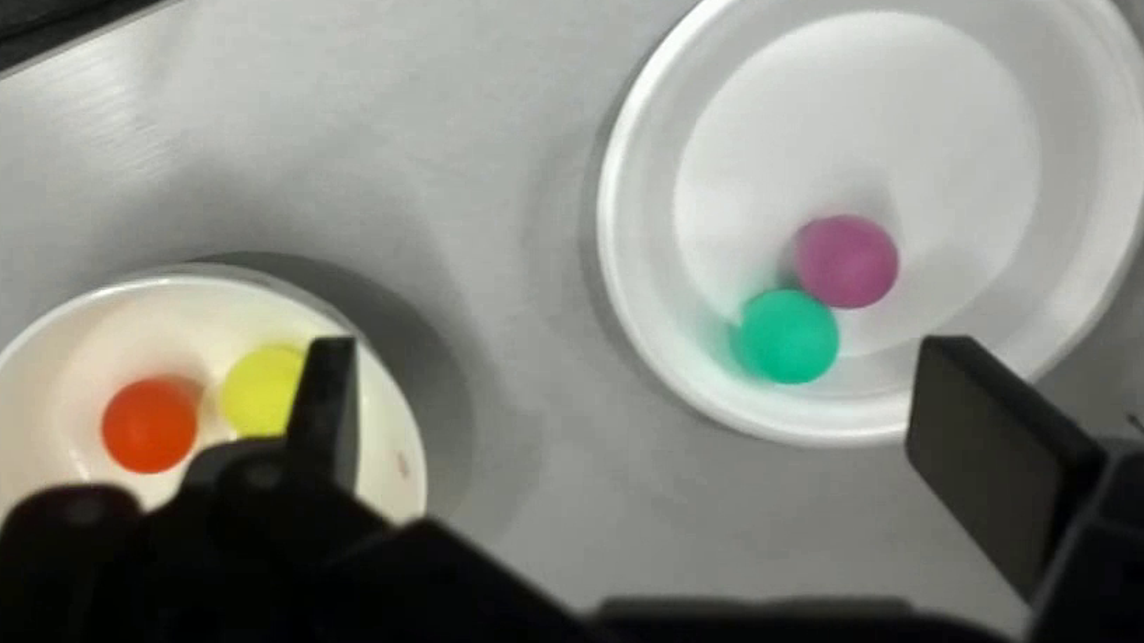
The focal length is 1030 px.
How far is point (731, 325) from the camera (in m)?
0.454
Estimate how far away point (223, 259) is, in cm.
44.4
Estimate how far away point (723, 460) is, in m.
0.486
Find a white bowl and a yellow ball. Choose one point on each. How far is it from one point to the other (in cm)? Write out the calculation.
White bowl: at (903, 84), depth ≈ 42.2 cm
Yellow ball: at (262, 381), depth ≈ 42.1 cm
Offset in the image plane ≈ 29.0 cm
Depth offset = 42.2 - 42.1 = 0.1 cm
Distance = sqrt(offset in the image plane^2 + depth offset^2) = sqrt(29.0^2 + 0.1^2) = 29.0 cm
